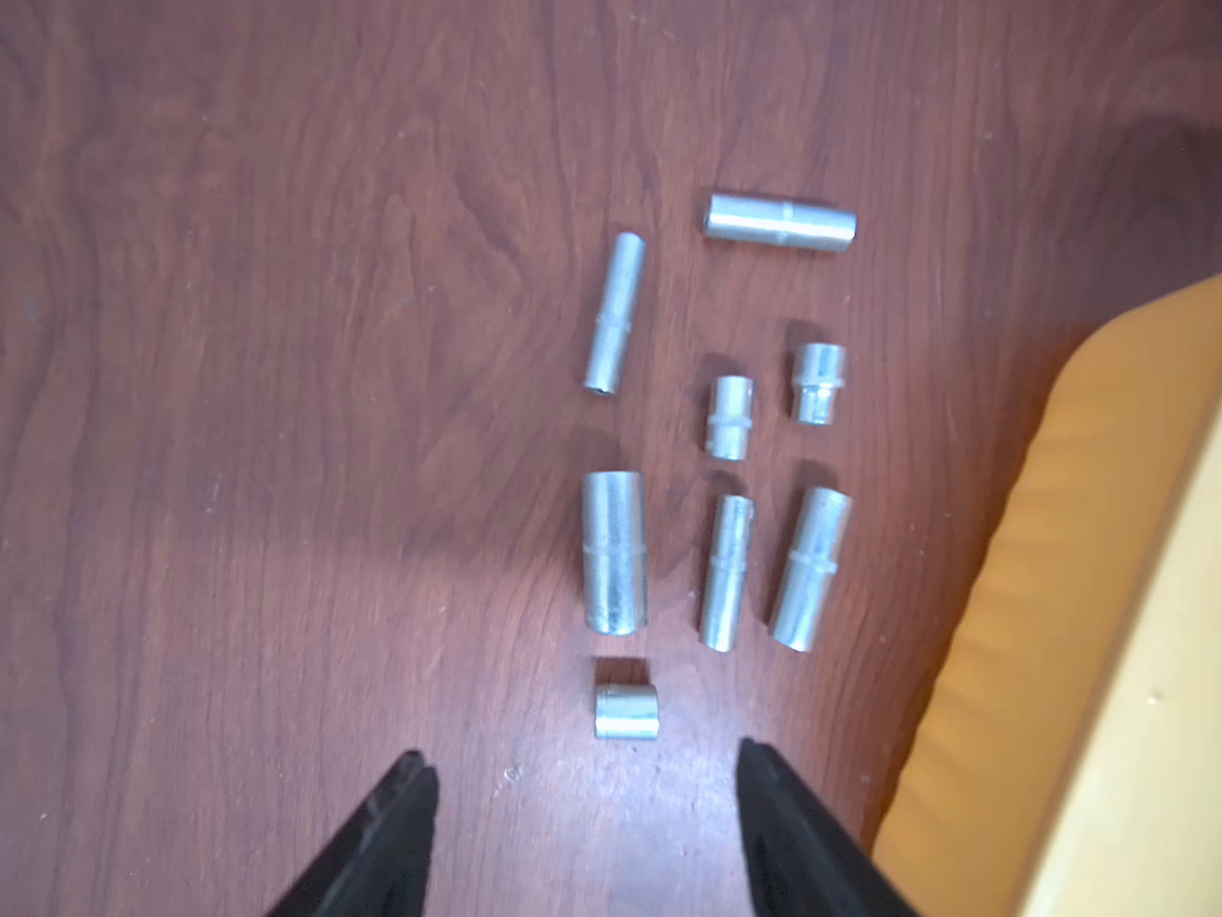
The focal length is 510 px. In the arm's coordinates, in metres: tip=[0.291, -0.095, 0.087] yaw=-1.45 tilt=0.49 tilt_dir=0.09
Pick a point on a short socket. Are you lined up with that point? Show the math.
Short socket: at (626, 713)
Where the gripper would land: (590, 632)
Gap right in the image: about 0.011 m
Gap up in the image: about -0.019 m
Image right, in the arm's axes = (cos(yaw), sin(yaw)) = (cos(-1.45), sin(-1.45)) = (0.121, -0.993)
Image up, in the arm's axes = (-sin(yaw), cos(yaw)) = (0.993, 0.121)
Move = gap right * image right + gap up * image up = 0.011 * (0.121, -0.993) + (-0.019) * (0.993, 0.121) = (-0.018, -0.013) m
New position = tip + move = (0.291, -0.095) + (-0.018, -0.013) = (0.273, -0.108) m
Distance to move = sqrt((-0.018)^2 + (-0.013)^2) = 0.022 m
Lined up (within 0.02 m)? 0.022 >= 0.02, so no
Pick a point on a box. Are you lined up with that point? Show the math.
Box: at (1146, 612)
Where the gripper would land: (590, 632)
Gap right in the image: about 0.120 m
Gap up in the image: about 0.021 m
Image right, in the arm's axes = (cos(yaw), sin(yaw)) = (cos(-1.45), sin(-1.45)) = (0.121, -0.993)
Image up, in the arm's axes = (-sin(yaw), cos(yaw)) = (0.993, 0.121)
Move = gap right * image right + gap up * image up = 0.120 * (0.121, -0.993) + 0.021 * (0.993, 0.121) = (0.035, -0.117) m
New position = tip + move = (0.291, -0.095) + (0.035, -0.117) = (0.326, -0.212) m
Distance to move = sqrt(0.035^2 + (-0.117)^2) = 0.122 m
Lined up (within 0.02 m)? 0.122 >= 0.02, so no
